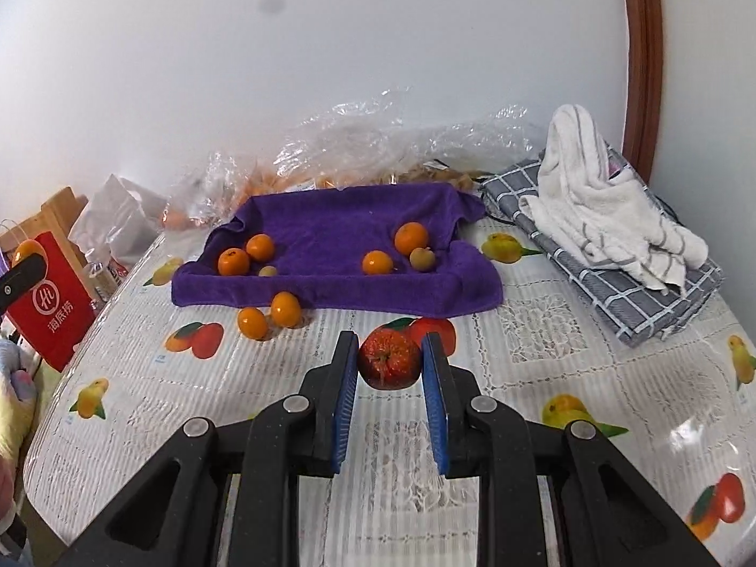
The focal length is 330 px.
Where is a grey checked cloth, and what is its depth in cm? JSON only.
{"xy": [636, 313], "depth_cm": 24.3}
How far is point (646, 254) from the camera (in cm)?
26.6
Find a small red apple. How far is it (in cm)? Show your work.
Pixel: (389, 356)
Opposite edges: (389, 328), (389, 390)
Apparent span = 390 - 328 = 62 px
True span: about 2.2 cm
Distance = focal length * true span / apparent span = 330 * 2.2 / 62 = 11.7 cm
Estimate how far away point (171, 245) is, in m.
0.500
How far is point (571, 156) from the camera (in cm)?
34.6
